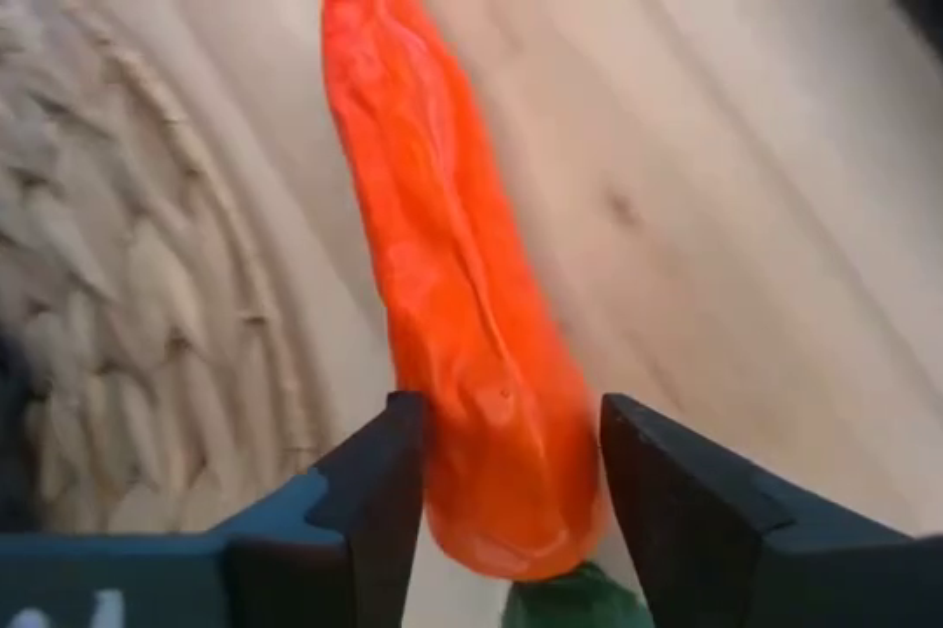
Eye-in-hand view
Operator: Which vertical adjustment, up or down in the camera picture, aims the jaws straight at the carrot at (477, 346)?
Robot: up
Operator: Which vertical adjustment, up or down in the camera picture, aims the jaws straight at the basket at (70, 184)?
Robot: up
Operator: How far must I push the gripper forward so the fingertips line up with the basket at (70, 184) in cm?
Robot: 6.2
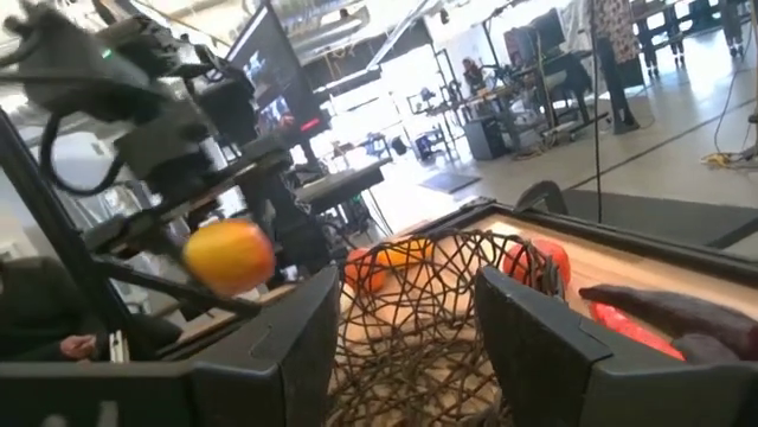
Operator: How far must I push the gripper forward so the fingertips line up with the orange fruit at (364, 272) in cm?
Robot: 31.8
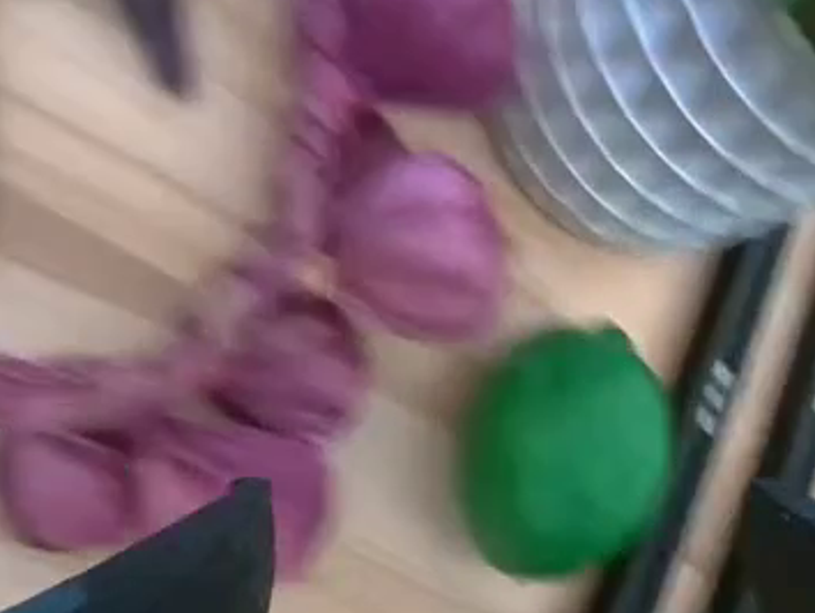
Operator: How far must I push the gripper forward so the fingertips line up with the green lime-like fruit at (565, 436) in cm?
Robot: 10.4
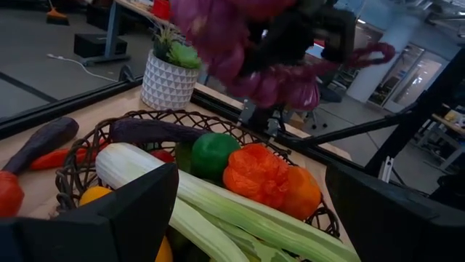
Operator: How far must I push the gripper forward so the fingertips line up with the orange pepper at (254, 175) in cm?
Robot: 12.8
